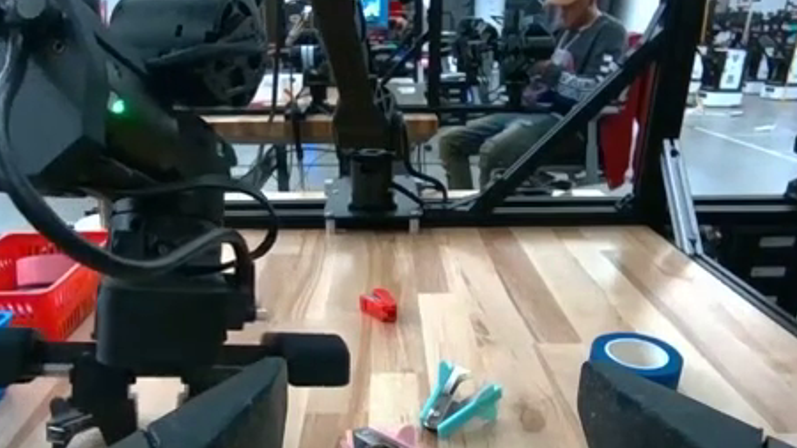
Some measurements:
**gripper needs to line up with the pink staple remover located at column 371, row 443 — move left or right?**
left

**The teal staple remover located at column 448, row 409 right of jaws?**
yes

